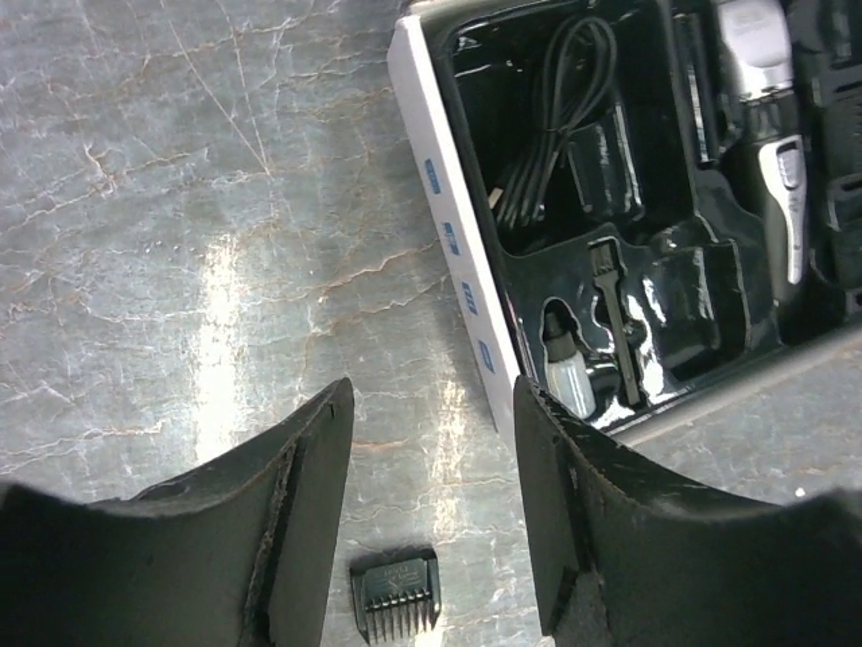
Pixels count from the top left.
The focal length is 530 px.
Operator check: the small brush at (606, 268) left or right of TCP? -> right
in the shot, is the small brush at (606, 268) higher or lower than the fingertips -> higher
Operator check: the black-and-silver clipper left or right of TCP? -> right
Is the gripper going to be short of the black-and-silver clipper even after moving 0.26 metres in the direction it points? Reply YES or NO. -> NO
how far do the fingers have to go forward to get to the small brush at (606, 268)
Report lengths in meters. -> 0.094 metres
